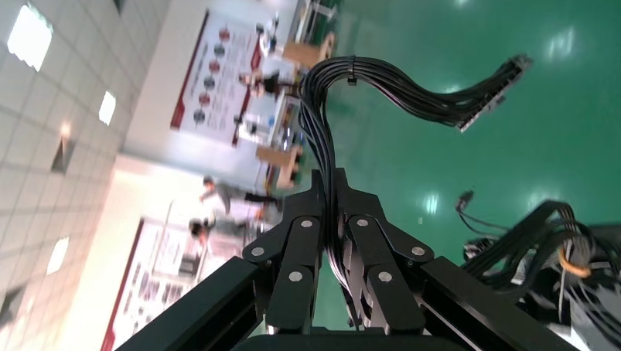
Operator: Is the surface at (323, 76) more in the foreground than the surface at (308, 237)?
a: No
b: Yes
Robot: a
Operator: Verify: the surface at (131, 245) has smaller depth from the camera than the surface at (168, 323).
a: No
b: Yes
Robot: a
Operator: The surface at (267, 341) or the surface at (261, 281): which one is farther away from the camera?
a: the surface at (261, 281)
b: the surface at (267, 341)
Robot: a
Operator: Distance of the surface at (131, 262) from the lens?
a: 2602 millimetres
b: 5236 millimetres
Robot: b
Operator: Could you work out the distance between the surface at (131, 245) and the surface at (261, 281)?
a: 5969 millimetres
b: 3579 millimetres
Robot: a
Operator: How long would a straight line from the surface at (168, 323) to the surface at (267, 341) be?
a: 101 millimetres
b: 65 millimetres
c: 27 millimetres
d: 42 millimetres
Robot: c
